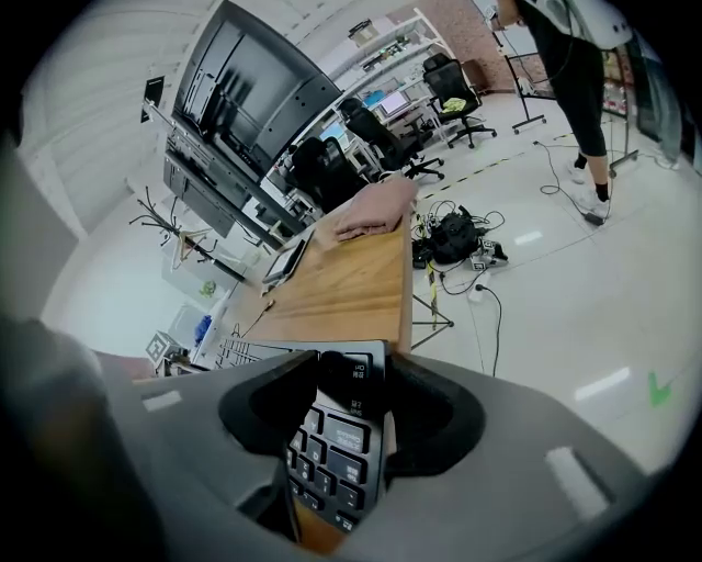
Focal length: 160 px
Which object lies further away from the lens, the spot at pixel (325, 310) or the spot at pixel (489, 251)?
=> The spot at pixel (489, 251)
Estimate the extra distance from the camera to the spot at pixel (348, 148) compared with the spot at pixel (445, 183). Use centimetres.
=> Approx. 45.0 centimetres
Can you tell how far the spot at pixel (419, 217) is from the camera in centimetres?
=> Approx. 137.0 centimetres
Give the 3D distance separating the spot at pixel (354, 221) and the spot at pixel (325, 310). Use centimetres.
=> Approx. 15.4 centimetres
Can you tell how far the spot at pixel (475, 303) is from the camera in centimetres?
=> Approx. 72.3 centimetres
